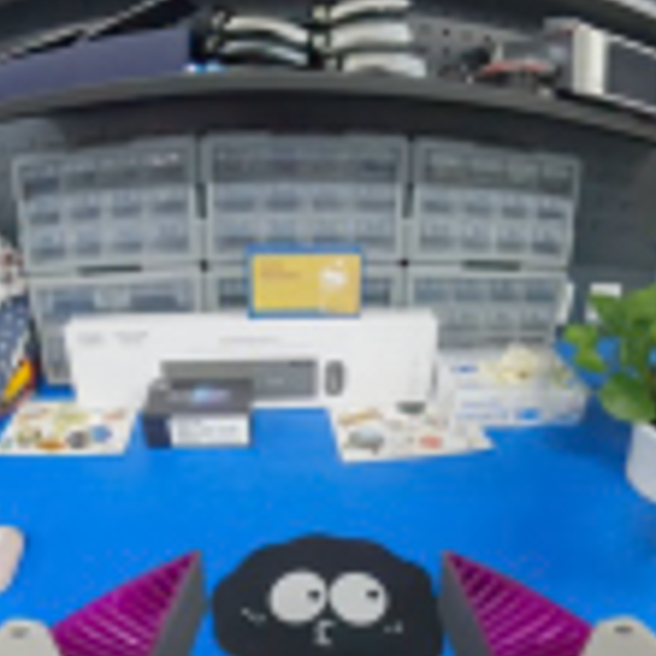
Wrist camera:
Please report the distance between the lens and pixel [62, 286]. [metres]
0.721m

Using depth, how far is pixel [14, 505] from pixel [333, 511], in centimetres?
39.3cm

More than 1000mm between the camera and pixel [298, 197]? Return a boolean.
false

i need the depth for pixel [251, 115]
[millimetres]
805mm

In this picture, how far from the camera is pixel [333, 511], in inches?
22.0in

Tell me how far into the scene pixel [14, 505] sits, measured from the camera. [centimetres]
52.1cm

